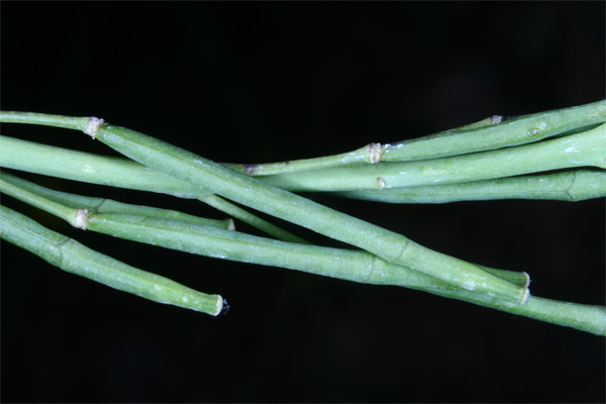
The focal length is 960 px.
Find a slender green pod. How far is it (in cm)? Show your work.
Pixel: (303, 212)
Edges: (91, 130), (527, 297)
Size in pixels = sqrt((527 - 91)^2 + (297 - 130)^2) = 467 px
Real size ≈ 5.0 cm
Distance from the camera = focal length * real size / size in pixels = 960 * 5.0 / 467 = 10.3 cm
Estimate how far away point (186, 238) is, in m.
0.104
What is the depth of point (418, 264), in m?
0.103
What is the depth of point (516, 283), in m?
0.106
